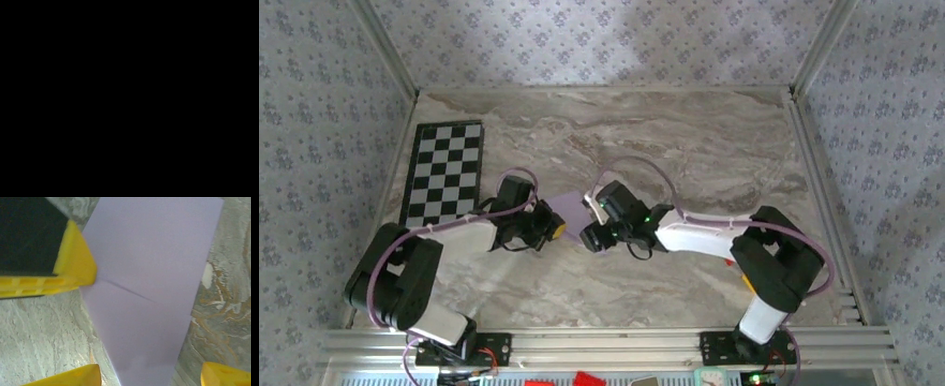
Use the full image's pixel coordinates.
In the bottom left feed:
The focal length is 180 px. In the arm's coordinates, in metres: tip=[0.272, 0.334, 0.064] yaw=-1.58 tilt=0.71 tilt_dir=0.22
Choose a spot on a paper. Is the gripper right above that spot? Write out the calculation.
Paper: pixel (148, 252)
Spot straight below the gripper: (162, 364)
Gap right in the image ≈ -0.008 m
Gap up in the image ≈ 0.092 m
Image right, in the arm's axes = (cos(yaw), sin(yaw)) = (cos(-1.58), sin(-1.58)) = (-0.009, -1.000)
Image up, in the arm's axes = (-sin(yaw), cos(yaw)) = (1.000, -0.009)
Move = gap right × image right + gap up × image up = -0.008 × (-0.009, -1.000) + 0.092 × (1.000, -0.009) = (0.092, 0.007) m
Goal = tip + move = (0.272, 0.334) + (0.092, 0.007) = (0.364, 0.341) m
Length of the move = √(0.092² + 0.007²) = 0.092 m
Lined up (within 0.02 m)? 0.092 ≥ 0.02, so no
